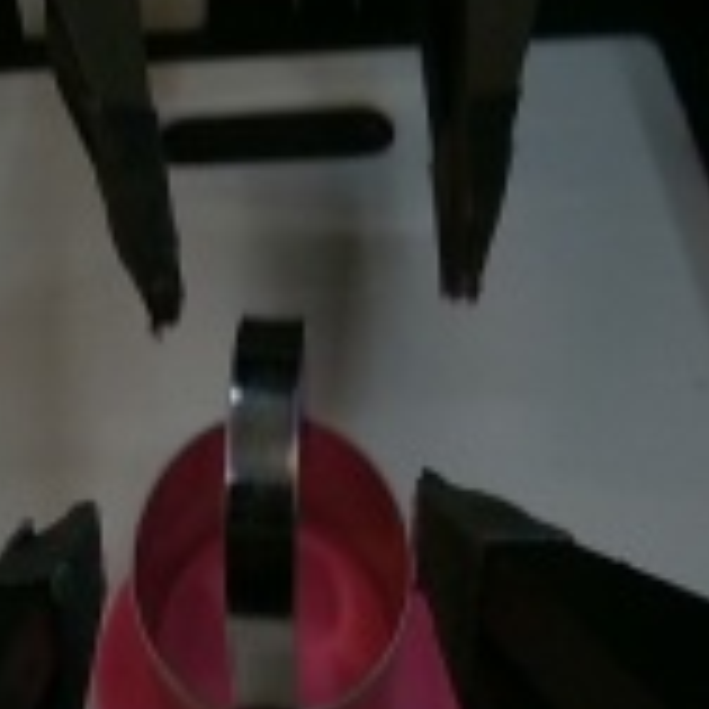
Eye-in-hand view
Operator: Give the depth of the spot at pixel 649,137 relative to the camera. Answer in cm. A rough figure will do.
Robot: 33 cm
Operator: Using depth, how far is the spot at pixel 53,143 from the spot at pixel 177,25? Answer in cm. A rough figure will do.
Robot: 6 cm
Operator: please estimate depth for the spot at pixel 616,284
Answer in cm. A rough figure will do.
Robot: 29 cm
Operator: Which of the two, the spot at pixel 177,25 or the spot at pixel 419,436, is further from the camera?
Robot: the spot at pixel 177,25
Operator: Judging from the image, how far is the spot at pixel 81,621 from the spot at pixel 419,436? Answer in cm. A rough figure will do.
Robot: 14 cm
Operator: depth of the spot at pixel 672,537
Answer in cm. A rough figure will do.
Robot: 24 cm
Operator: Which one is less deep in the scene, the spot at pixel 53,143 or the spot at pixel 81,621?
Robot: the spot at pixel 81,621
